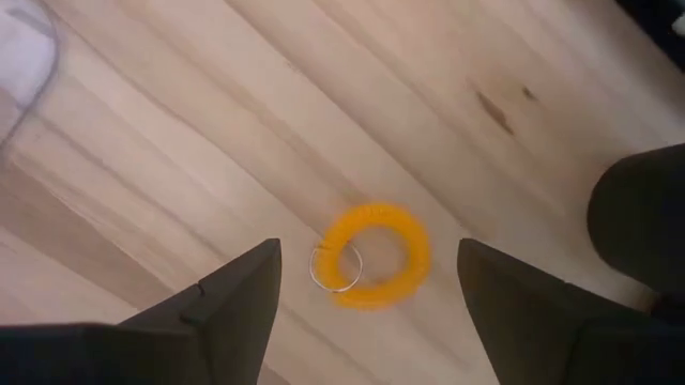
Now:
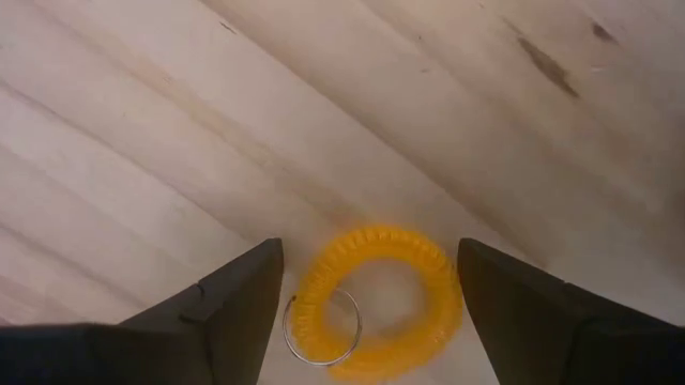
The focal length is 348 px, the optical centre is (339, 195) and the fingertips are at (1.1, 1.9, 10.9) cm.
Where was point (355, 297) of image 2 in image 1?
[357, 250]
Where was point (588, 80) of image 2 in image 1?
[520, 124]
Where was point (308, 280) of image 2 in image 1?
[326, 234]
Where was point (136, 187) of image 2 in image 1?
[215, 163]
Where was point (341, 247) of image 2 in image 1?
[352, 216]
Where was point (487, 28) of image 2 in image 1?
[456, 82]
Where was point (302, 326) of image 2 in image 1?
[321, 264]
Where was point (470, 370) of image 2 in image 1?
[432, 308]
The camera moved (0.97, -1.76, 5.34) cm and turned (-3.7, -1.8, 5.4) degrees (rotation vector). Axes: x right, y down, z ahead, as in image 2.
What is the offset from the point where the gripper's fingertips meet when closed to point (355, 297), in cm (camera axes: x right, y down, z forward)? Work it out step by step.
Same point in image 1: (357, 250)
Lens distortion: small
With the camera's turn undone = (357, 250) rotated by (3.7, 1.8, -5.4) degrees = (372, 225)
Disparity in y = 225 − 297 = -72 px
Pixels from centre = 225 − 195 = 30 px
Depth = (focal length × move down − pixels from centre × move ahead) / disparity = (348 × (-1.76) − 30 × 5.34) / (-72) = (-612.48 − 160.2) / (-72) = -772.68 / (-72) = 10.7 cm
Right of the camera = (x − centre x) × depth / focal length = (355 − 339) × 10.7 / 348 = 0.5 cm
Down from the camera = (y − centre y) × depth / focal length = (297 − 195) × 10.7 / 348 = 3.1 cm
Offset = (right, down, depth) − fingertips = (0.5, 3.1, 10.7) − (1.1, 1.9, 10.9) = (-0.6, 1.2, -0.2) cm
If I closed now, would that point be between the fingertips? maybe
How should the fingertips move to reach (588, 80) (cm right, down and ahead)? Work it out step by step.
Same point in image 1: (520, 124)
Lens distortion: small
With the camera's turn undone = (520, 124) rotated by (3.7, 1.8, -5.4) degrees = (529, 81)
Disparity in x = 529 − 588 = -59 px
Pixels from centre = 529 − 339 = 190 px
Depth = (focal length × move right − pixels from centre × move ahead) / disparity = (348 × 0.97 − 190 × 5.34) / (-59) = (337.56 − 1014.6) / (-59) = -677.04 / (-59) = 11.5 cm
Right of the camera = (x − centre x) × depth / focal length = (588 − 339) × 11.5 / 348 = 8.2 cm
Down from the camera = (y − centre y) × depth / focal length = (80 − 195) × 11.5 / 348 = -3.8 cm
Offset = (right, down, depth) − fingertips = (8.2, -3.8, 11.5) − (1.1, 1.9, 10.9) = (7.1, -5.7, 0.6) cm
If I closed now, would that point be between the fingertips? no
